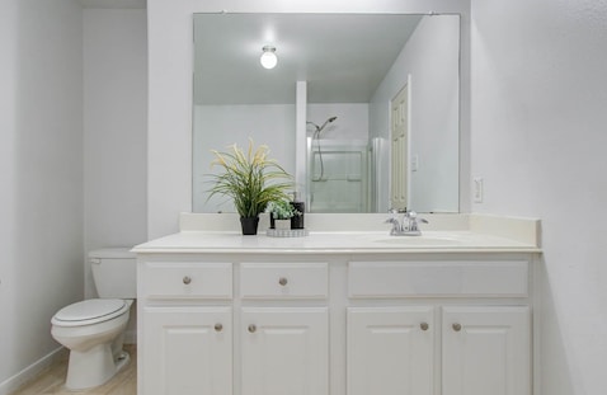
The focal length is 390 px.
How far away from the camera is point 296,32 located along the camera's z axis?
1.99 metres

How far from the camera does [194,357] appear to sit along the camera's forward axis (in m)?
1.37

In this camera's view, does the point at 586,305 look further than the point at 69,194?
No

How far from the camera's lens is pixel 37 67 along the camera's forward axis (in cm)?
223

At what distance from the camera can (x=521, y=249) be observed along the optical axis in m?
1.38

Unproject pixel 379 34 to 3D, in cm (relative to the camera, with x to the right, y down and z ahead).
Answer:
(39, -83, 199)

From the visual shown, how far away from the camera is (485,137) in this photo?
5.91ft

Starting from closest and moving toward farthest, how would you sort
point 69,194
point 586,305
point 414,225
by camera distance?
point 586,305 < point 414,225 < point 69,194

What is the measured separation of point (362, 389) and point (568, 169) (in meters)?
1.00

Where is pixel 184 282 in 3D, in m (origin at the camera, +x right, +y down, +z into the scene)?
(-0.42, 0.30, 1.38)

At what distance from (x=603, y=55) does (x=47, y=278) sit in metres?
2.79

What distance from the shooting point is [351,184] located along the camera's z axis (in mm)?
1989

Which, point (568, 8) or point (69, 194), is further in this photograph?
point (69, 194)

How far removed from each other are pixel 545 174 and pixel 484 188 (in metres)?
0.49

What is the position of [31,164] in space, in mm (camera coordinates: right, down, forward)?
(-1523, -184, 2183)

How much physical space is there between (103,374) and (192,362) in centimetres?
105

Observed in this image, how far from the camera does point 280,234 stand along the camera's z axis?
1.76 metres

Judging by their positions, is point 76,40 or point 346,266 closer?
point 346,266

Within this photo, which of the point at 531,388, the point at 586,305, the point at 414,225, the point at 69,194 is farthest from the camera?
the point at 69,194

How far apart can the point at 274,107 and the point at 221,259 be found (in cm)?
94

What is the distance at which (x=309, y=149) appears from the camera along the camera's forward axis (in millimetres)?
2005

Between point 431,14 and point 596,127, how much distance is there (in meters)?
1.15

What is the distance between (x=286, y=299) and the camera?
54.7 inches
